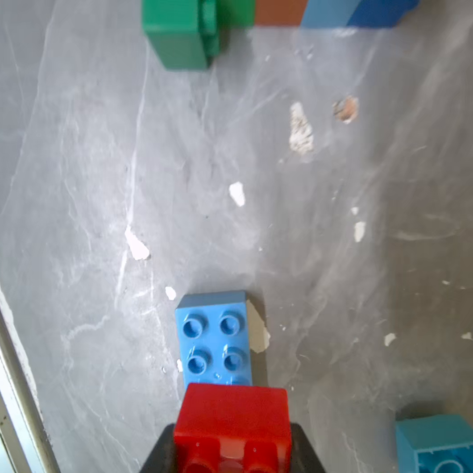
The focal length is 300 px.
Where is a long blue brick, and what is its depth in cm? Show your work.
Position in the image: (214, 338)
Opposite edges: (179, 341), (248, 337)
Size in pixels = √((248 - 179)² + (341 - 337)²) = 69 px
Physical size ≈ 3.2 cm
Depth = focal length · physical size / size in pixels = 300 · 3.2 / 69 = 13.9 cm
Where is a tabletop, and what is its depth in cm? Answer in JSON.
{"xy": [67, 185], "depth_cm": 14.5}
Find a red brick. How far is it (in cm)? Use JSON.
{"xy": [232, 417], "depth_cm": 8.4}
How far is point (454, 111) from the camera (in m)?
0.134
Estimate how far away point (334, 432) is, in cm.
16.5
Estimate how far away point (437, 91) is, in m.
0.133
